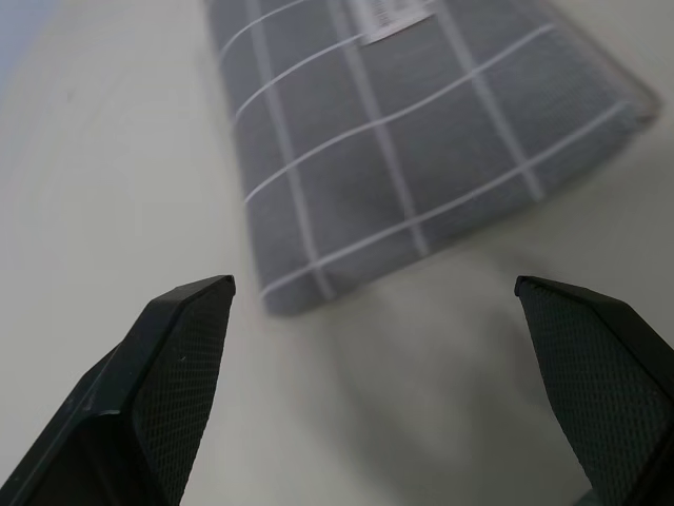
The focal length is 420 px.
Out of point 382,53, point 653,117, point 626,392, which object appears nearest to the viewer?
point 626,392

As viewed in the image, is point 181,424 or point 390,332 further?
point 390,332

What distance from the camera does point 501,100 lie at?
118 mm

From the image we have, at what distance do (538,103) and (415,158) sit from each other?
37 mm

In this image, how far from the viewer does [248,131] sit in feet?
0.556

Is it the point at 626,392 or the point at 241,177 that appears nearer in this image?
the point at 626,392

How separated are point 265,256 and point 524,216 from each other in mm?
86

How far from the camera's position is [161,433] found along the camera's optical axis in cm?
6.3

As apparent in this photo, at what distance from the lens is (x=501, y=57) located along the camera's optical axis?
12.2cm

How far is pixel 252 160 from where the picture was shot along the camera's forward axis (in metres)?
0.165

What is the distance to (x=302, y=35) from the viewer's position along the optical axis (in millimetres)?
168

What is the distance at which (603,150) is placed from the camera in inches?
4.22

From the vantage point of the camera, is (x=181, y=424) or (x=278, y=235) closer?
(x=181, y=424)

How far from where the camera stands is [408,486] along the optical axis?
0.107 m

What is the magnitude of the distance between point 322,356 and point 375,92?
91 millimetres

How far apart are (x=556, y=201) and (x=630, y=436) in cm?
6.4

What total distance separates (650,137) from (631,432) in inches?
3.02

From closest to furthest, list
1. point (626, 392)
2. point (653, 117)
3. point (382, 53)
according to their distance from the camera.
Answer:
1. point (626, 392)
2. point (653, 117)
3. point (382, 53)

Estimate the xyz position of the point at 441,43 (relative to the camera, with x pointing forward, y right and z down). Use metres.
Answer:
(0.134, 0.034, -0.069)

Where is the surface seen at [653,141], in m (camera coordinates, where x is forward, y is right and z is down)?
(0.102, 0.079, -0.028)

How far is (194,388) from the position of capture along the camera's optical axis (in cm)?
7.5

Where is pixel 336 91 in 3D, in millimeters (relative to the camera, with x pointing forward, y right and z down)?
(152, 0, -60)
